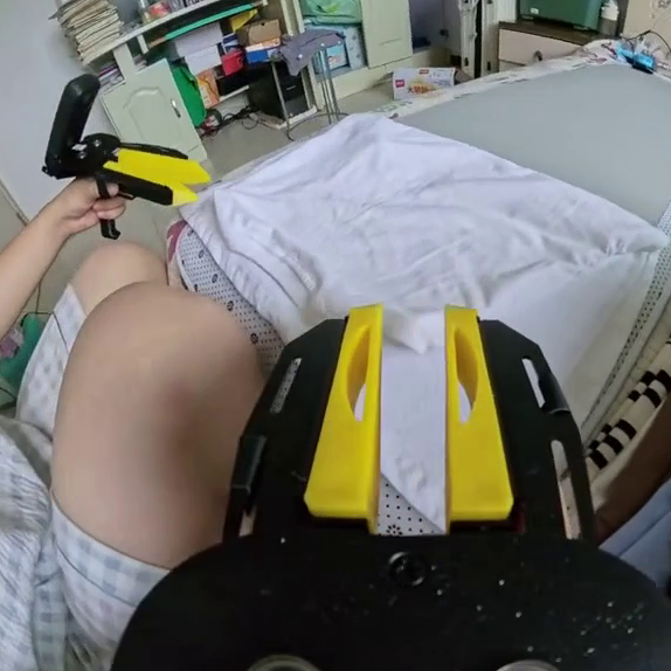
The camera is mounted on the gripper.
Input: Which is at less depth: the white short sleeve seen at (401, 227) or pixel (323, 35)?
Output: I'd say the white short sleeve seen at (401, 227).
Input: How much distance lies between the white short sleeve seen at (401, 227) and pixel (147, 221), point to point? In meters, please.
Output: Approximately 2.350 m.
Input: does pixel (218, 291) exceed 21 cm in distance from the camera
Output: yes
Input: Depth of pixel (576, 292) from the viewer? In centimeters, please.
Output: Estimated at 28.7 cm.
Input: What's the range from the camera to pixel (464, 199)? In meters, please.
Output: That's 0.409 m.
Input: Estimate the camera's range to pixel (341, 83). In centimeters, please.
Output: It's about 247.3 cm away.
